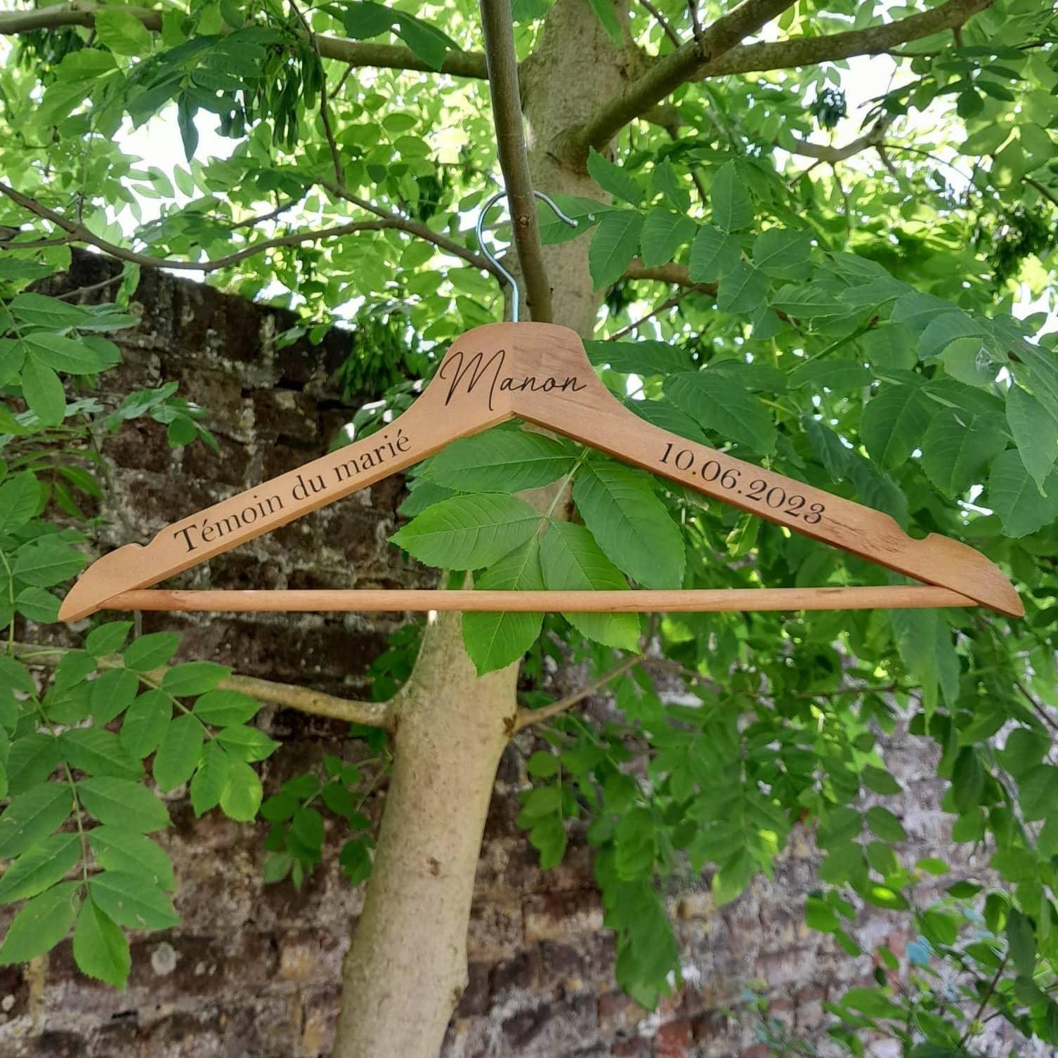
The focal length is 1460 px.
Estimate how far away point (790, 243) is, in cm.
77.8
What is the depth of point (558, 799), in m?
1.264
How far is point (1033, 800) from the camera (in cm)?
96.1
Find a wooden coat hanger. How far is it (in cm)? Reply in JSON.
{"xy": [578, 415], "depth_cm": 66.1}
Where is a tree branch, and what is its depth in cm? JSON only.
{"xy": [246, 688], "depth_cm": 95.9}
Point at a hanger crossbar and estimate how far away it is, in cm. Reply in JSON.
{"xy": [532, 597], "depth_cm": 63.7}
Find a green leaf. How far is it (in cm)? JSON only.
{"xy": [501, 461], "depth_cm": 66.0}
